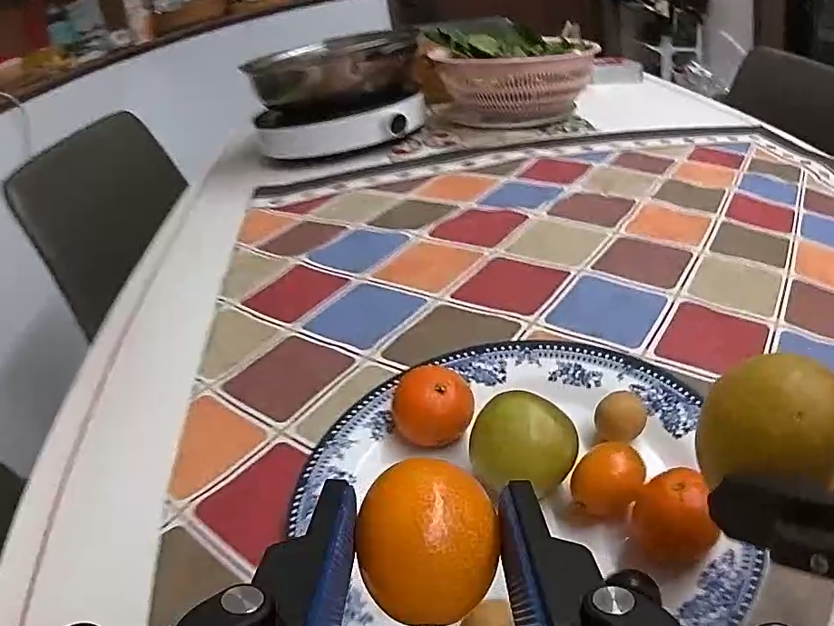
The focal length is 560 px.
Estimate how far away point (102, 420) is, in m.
0.342
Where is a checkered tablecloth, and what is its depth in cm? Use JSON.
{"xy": [615, 256], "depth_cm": 41.5}
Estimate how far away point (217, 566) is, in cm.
24.1
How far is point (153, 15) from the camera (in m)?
1.528
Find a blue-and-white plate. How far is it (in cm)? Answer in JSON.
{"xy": [552, 365], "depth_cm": 30.9}
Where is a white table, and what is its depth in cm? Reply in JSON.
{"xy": [116, 374], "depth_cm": 38.4}
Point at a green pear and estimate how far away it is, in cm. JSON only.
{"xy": [522, 444], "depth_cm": 22.6}
